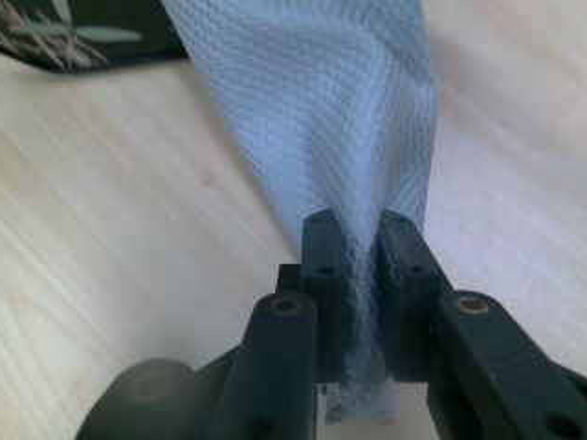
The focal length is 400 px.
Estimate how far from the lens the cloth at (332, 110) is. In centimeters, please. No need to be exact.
10 cm
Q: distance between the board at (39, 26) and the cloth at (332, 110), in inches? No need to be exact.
4 in
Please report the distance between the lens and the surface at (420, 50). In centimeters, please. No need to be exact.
10 cm
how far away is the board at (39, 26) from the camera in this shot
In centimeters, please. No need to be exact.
14 cm
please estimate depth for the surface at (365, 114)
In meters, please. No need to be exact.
0.09 m
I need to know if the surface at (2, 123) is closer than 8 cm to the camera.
no
